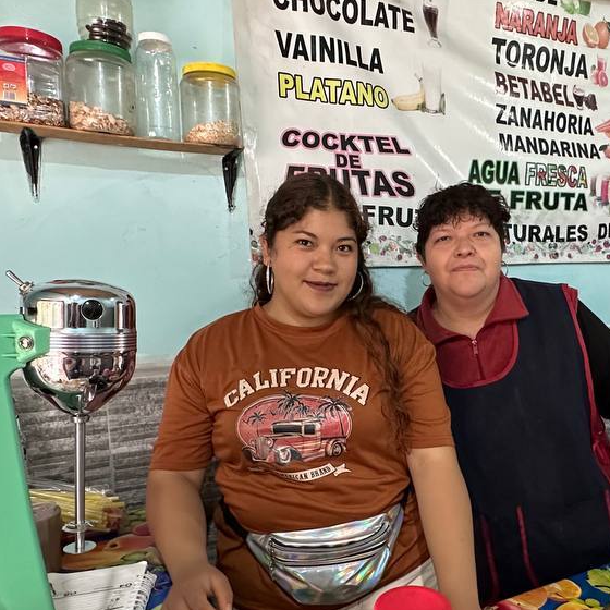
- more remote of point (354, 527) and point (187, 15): Point (187, 15)
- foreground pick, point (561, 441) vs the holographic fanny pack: The holographic fanny pack
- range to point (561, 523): 1.50 meters
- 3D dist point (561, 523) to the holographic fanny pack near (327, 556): 0.56 meters
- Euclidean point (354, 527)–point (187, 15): 1.21 meters
